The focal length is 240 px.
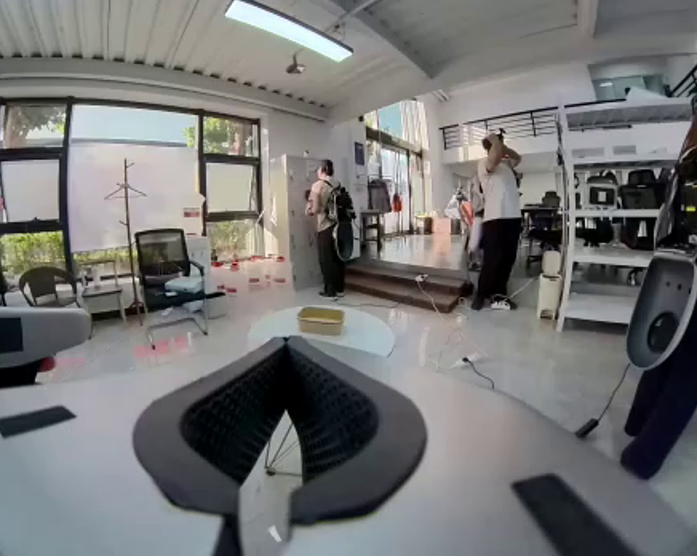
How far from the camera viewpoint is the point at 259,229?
339.0cm

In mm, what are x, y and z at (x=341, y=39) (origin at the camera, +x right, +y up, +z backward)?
(62, 2371, -1725)

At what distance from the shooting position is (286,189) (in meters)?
2.811

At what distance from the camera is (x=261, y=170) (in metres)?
3.129

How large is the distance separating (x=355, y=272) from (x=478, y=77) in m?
2.932

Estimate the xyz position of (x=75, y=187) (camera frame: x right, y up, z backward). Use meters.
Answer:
(-2.886, 0.821, -1.435)

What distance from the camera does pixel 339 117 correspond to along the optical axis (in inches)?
136.68

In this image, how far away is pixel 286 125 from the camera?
3.095m

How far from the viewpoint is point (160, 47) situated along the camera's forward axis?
1.203 m

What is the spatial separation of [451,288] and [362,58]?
2843mm

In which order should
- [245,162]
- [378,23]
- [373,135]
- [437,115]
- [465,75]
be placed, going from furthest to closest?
[437,115], [373,135], [245,162], [465,75], [378,23]

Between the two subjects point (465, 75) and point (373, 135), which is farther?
point (373, 135)

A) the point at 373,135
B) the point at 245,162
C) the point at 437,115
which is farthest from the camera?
the point at 437,115

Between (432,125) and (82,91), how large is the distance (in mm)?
7322

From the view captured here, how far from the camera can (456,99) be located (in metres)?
5.711

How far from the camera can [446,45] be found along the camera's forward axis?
190.1 centimetres

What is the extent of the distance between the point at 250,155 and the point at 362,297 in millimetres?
2573

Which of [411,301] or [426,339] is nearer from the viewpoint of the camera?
[426,339]

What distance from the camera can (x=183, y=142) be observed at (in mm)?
2248

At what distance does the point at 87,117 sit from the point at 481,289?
15.973ft

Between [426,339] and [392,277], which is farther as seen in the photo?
[392,277]

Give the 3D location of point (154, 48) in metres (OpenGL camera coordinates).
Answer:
(-1.841, 2.226, -1.185)

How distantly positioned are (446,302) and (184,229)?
2879 millimetres
